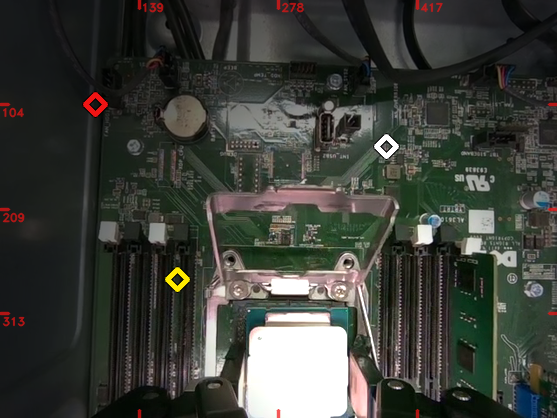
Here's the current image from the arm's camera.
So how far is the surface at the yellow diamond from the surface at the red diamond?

9.0 cm

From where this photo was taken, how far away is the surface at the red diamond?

15.9 cm

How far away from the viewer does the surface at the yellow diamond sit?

15.9 cm

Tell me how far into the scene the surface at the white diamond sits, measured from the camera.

16.9 cm

